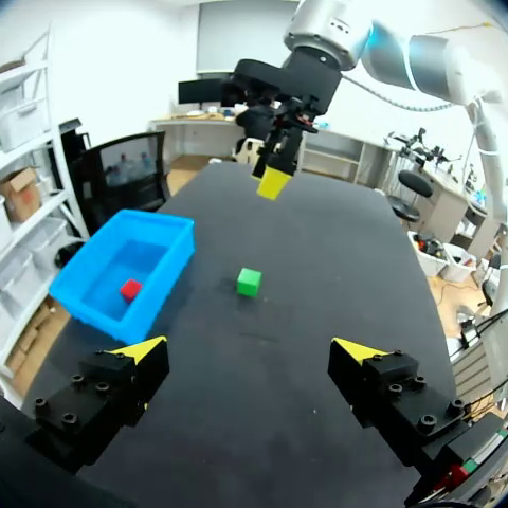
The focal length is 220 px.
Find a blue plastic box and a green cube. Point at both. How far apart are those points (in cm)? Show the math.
Blue plastic box: pixel (146, 248), depth ~ 41.6 cm
Green cube: pixel (250, 277), depth ~ 34.4 cm
Offset in the image plane ~ 21.4 cm
Depth offset = 41.6 - 34.4 = 7.2 cm
Straight-line distance = sqrt(offset in the image plane**2 + depth offset**2) = sqrt(21.4**2 + 7.2**2) = 22.6 cm
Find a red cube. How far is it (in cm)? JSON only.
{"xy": [129, 290], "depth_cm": 30.3}
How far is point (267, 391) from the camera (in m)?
0.241
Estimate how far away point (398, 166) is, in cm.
201.0
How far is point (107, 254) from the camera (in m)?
0.365
